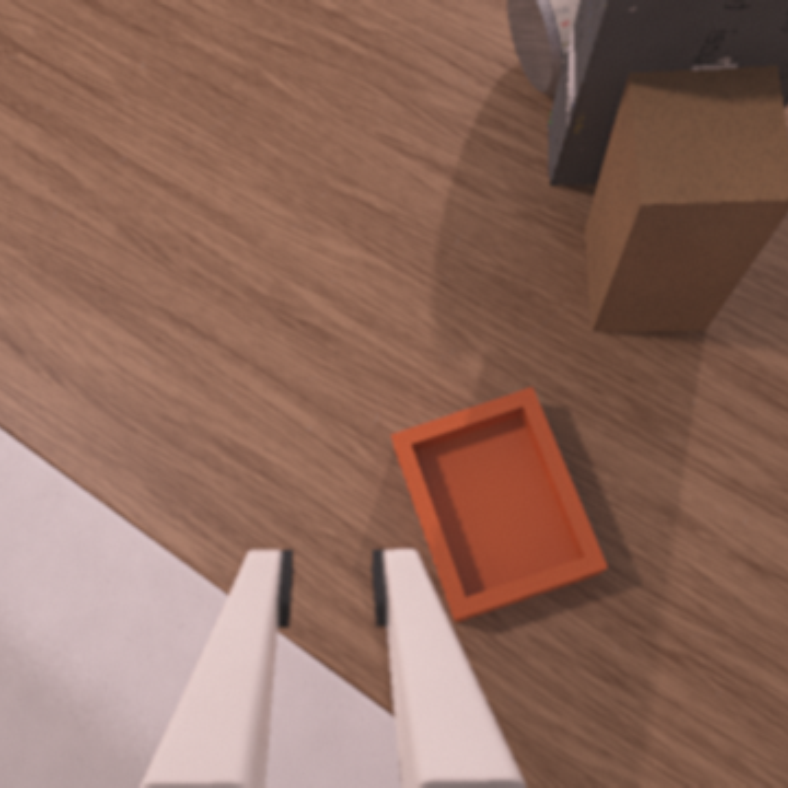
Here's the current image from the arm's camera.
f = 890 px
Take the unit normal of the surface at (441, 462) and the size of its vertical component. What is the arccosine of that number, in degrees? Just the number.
0
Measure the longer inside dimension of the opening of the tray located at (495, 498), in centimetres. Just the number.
8
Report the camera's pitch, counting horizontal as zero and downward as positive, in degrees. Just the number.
71
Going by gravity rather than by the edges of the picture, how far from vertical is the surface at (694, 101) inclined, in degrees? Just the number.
90
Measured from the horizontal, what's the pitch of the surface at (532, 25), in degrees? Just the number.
89
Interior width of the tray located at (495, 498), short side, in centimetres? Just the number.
6
